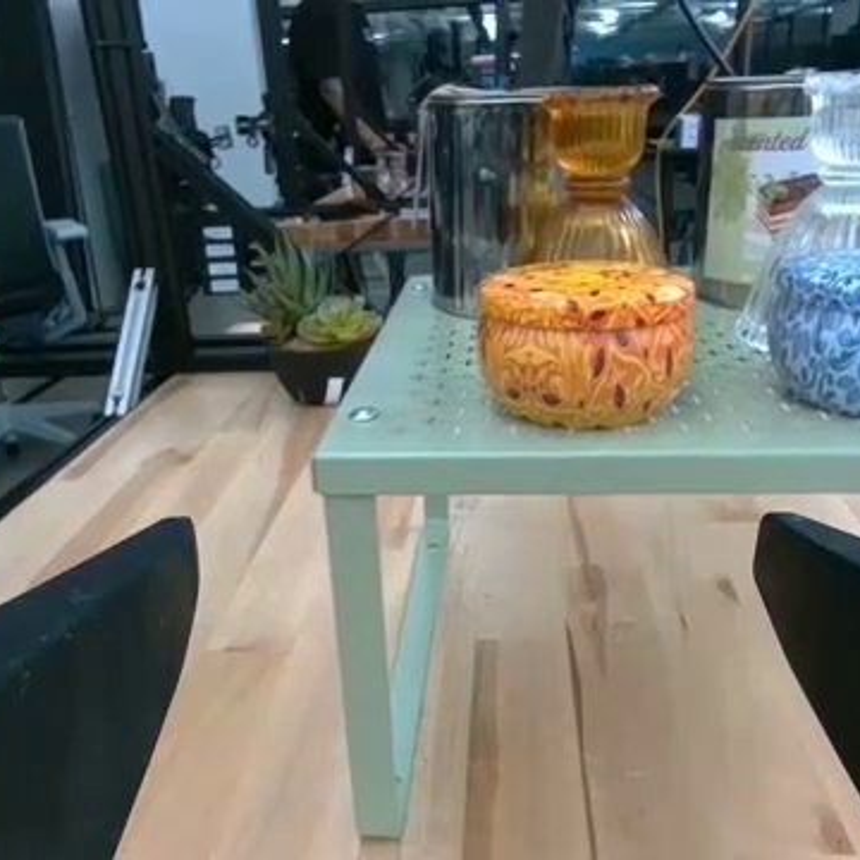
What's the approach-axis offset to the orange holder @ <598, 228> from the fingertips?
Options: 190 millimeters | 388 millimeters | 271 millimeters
190 millimeters
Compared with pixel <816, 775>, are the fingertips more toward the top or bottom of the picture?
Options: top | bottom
top
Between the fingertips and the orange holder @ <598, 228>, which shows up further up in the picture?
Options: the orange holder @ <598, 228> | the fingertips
the orange holder @ <598, 228>
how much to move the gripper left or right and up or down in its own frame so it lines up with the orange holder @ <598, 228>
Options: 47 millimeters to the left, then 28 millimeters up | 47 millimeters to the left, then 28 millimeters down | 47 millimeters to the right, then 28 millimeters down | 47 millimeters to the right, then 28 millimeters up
47 millimeters to the right, then 28 millimeters up
